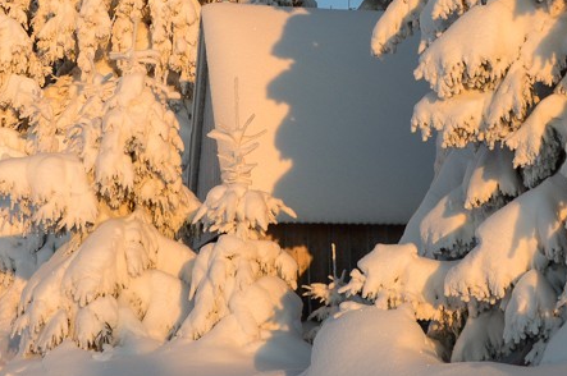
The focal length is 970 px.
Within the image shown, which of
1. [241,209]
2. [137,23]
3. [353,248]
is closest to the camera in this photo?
[241,209]

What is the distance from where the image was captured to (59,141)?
58.3 feet

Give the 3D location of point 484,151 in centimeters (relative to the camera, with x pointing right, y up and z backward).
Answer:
(227, 41, -1096)

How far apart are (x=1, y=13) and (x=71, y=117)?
6773 millimetres

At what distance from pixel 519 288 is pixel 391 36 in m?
4.02

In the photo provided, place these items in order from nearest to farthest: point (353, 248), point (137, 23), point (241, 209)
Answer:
point (241, 209)
point (353, 248)
point (137, 23)

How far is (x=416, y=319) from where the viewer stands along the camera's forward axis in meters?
10.8

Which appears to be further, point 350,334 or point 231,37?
point 231,37

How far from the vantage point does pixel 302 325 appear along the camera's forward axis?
13.6 metres

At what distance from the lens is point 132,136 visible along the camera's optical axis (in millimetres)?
14315

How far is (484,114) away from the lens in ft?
34.1

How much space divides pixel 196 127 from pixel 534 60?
10.1 metres

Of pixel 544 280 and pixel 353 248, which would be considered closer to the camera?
pixel 544 280

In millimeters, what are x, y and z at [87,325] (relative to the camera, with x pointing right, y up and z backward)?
(-2567, -1799, -12852)

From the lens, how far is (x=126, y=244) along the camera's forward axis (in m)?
13.9

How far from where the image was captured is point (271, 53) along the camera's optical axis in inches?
690

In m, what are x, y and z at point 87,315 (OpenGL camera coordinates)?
(-2.58, -1.67, -12.91)

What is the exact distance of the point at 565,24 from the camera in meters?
10.4

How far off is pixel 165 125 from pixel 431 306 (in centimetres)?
574

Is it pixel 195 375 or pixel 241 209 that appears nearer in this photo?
pixel 195 375

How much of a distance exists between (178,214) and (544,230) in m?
7.30

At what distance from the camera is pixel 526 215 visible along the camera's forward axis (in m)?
9.75

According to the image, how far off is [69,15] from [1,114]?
9.77 ft
